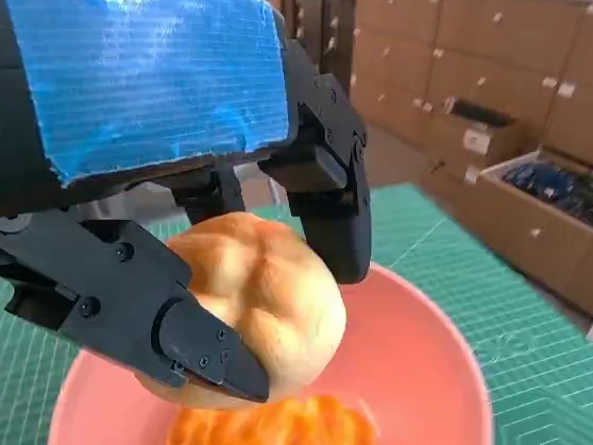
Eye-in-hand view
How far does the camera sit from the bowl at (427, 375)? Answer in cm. Roughly 23.6 centimeters.
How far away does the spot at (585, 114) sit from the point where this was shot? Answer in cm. 153.4 centimeters or so.
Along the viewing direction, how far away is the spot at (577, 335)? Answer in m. The spot at (577, 335) sits about 0.345 meters away.
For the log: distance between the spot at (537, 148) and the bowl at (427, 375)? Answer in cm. Around 178.6 centimeters.
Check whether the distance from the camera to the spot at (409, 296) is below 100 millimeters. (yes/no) no
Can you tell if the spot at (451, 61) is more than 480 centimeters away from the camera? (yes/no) no
